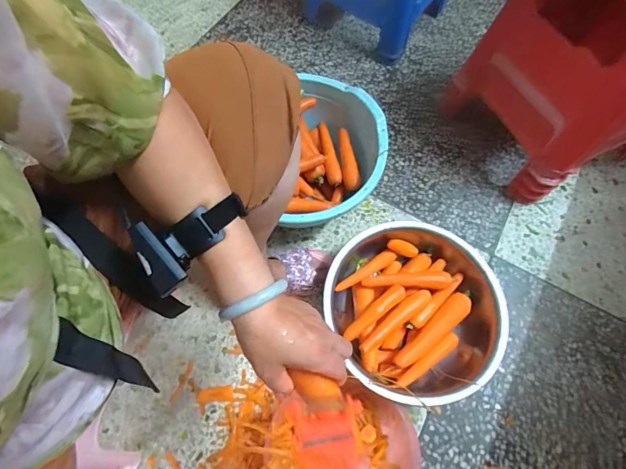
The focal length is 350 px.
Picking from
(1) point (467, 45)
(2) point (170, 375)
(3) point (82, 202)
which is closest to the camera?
(3) point (82, 202)

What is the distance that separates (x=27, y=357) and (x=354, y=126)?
721mm

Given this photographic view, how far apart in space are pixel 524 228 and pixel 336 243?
1.513ft

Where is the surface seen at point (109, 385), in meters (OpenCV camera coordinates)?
(-0.207, 0.154, 0.357)

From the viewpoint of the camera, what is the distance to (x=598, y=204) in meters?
0.891

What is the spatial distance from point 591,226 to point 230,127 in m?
0.921

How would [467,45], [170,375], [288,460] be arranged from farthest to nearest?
1. [467,45]
2. [170,375]
3. [288,460]

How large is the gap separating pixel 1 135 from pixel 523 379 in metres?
0.875

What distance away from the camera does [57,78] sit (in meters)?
0.220

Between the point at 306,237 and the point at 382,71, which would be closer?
the point at 306,237

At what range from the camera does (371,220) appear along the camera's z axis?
2.747 ft

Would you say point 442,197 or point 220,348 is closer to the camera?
point 220,348

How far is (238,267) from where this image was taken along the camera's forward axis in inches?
12.59

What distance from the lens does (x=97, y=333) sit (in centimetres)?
34.4

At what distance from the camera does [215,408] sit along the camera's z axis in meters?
0.675

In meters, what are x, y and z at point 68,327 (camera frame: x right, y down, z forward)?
(-0.211, 0.081, 0.302)

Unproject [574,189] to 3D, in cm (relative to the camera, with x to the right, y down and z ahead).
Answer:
(67.4, -11.7, 90.1)

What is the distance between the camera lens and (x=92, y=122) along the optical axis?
260 mm

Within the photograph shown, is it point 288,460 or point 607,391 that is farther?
point 607,391

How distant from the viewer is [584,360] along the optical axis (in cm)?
73.3

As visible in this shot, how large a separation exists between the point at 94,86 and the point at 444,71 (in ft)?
3.338

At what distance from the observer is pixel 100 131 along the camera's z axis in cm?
26.7

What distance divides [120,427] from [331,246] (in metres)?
0.546
